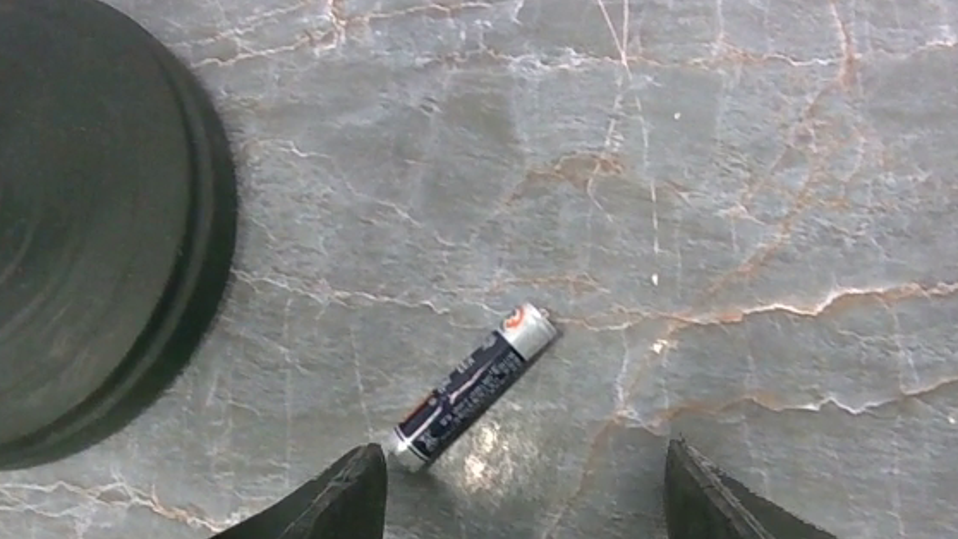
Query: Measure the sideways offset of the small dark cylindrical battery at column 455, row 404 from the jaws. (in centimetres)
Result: left: 1.4
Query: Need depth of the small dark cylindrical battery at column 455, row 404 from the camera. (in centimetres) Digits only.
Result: 15.6
